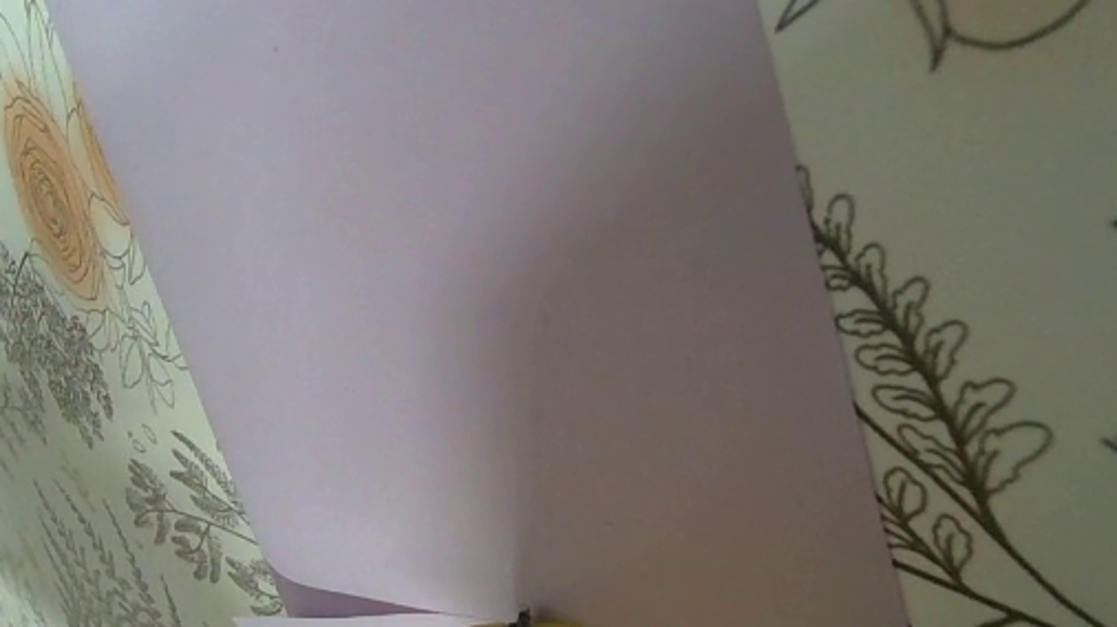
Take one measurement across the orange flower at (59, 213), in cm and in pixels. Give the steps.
Actual span ≈ 4.1 cm
Edges: (10, 81), (92, 301)
Span in the image = √((92 − 10)² + (301 − 81)²) = 235 px
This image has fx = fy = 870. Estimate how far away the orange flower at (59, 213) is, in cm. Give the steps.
Distance = focal length × actual span ÷ span in the image = 870 × 4.1 ÷ 235 = 15.2 cm
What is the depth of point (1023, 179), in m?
0.045
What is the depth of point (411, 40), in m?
0.075
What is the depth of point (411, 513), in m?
0.103
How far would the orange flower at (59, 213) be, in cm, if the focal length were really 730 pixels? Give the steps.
Distance = focal length × actual span ÷ span in the image = 730 × 4.1 ÷ 235 = 12.7 cm
